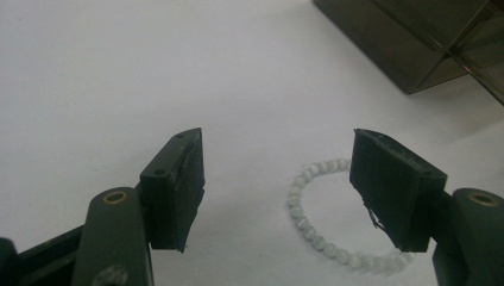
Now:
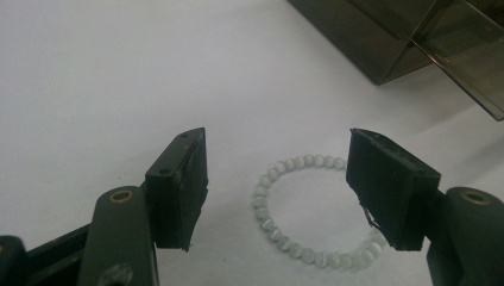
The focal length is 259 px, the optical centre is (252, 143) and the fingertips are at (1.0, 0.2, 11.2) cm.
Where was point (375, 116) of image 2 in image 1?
[403, 125]
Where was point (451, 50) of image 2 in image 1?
[485, 62]
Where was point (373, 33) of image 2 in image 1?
[407, 43]
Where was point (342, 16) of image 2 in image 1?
[375, 25]
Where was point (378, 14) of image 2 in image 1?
[414, 25]
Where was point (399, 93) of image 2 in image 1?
[431, 103]
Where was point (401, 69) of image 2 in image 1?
[434, 79]
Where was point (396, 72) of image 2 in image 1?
[428, 82]
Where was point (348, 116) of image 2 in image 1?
[374, 124]
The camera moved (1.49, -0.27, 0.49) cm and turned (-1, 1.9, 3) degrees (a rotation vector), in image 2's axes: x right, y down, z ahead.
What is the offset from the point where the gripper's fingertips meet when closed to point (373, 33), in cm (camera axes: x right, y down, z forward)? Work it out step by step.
Match in image 1: (407, 43)
Lens distortion: small
Corrected for the turn = (407, 43) rotated by (1, -1.9, -3) degrees = (391, 32)
Parallax in x = 391 − 373 = 18 px
Pixels from centre = 391 − 252 = 139 px
Depth = (focal length × move right − pixels from centre × move ahead) ÷ parallax = (259 × 1.49 − 139 × 0.49) ÷ 18 = (385.91 − 68.11) ÷ 18 = 317.8 ÷ 18 = 17.7 cm
Right of the camera = (x − centre x) × depth ÷ focal length = (373 − 252) × 17.7 ÷ 259 = 8.3 cm
Down from the camera = (y − centre y) × depth ÷ focal length = (33 − 143) × 17.7 ÷ 259 = -7.5 cm
Offset = (right, down, depth) − fingertips = (8.3, -7.5, 17.7) − (1.0, 0.2, 11.2) = (7.3, -7.7, 6.5) cm
Between the fingers? no
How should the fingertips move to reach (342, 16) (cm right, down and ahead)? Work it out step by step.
Match in image 1: (375, 25)
Lens distortion: small
Corrected for the turn = (375, 25) rotated by (1, -1.9, -3) degrees = (359, 15)
Parallax in x = 359 − 342 = 17 px
Pixels from centre = 359 − 252 = 107 px
Depth = (focal length × move right − pixels from centre × move ahead) ÷ parallax = (259 × 1.49 − 107 × 0.49) ÷ 17 = (385.91 − 52.43) ÷ 17 = 333.48 ÷ 17 = 19.6 cm
Right of the camera = (x − centre x) × depth ÷ focal length = (342 − 252) × 19.6 ÷ 259 = 6.8 cm
Down from the camera = (y − centre y) × depth ÷ focal length = (16 − 143) × 19.6 ÷ 259 = -9.6 cm
Offset = (right, down, depth) − fingertips = (6.8, -9.6, 19.6) − (1.0, 0.2, 11.2) = (5.8, -9.8, 8.4) cm
Between the fingers? no
